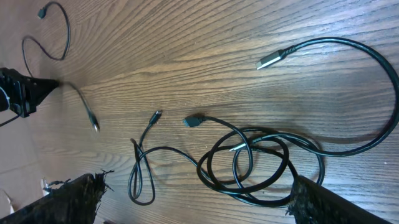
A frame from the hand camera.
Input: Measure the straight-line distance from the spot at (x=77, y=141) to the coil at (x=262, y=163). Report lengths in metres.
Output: 0.49 metres
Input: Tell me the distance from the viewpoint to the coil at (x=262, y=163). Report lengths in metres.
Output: 0.25 metres
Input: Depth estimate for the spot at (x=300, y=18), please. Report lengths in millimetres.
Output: 197 millimetres
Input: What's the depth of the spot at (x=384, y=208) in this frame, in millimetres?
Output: 193 millimetres
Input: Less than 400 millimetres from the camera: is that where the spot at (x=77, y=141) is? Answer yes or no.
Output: no
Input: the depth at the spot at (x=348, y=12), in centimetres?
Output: 18 centimetres
